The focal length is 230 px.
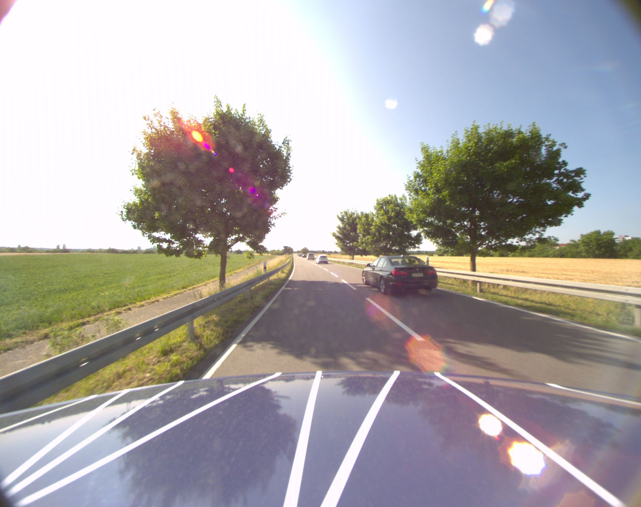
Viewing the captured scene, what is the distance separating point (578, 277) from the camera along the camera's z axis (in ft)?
78.6

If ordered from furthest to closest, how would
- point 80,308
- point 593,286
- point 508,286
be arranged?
1. point 593,286
2. point 80,308
3. point 508,286

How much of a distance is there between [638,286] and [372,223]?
2294 centimetres

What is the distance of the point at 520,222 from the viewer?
10.7 meters

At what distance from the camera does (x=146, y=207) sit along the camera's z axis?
35.9 ft

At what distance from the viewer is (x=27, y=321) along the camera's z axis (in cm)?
969

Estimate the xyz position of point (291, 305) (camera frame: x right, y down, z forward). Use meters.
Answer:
(-0.97, 1.77, 7.75)

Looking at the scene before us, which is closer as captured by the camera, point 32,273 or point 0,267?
point 32,273

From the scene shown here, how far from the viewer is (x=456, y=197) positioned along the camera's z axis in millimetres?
10667

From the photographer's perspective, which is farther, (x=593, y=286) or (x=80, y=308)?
(x=593, y=286)

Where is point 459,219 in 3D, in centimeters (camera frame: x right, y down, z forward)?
(657, -161, 1095)

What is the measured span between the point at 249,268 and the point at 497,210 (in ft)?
116

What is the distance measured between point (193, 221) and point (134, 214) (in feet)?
10.2

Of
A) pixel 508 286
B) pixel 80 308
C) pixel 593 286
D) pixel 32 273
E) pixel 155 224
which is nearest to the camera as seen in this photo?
pixel 508 286

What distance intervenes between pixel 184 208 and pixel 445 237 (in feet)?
41.3

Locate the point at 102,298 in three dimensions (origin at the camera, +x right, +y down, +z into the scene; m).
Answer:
(-13.30, 2.79, 13.94)

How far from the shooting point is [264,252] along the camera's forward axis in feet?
51.1

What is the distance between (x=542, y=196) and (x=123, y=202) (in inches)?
782

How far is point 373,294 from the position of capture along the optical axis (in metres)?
9.12

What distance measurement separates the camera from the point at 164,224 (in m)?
9.40

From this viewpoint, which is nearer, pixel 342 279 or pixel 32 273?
pixel 342 279

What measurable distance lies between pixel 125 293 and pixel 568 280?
3745cm

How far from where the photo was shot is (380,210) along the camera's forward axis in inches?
1027
